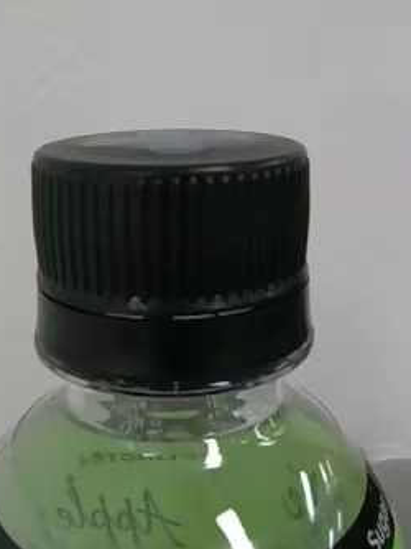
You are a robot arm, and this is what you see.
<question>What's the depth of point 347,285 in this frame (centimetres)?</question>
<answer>From the lens, point 347,285 is about 41.6 centimetres away.</answer>
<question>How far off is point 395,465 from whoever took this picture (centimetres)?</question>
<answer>The estimated depth of point 395,465 from the camera is 42.1 centimetres.</answer>
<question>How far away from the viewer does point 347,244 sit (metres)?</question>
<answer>The depth of point 347,244 is 0.404 metres.</answer>
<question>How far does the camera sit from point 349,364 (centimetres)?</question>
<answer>The camera is separated from point 349,364 by 44.2 centimetres.</answer>
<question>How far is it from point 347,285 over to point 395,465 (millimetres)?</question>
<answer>Measured point to point, point 347,285 and point 395,465 are 125 millimetres apart.</answer>
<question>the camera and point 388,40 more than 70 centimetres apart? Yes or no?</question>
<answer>no</answer>
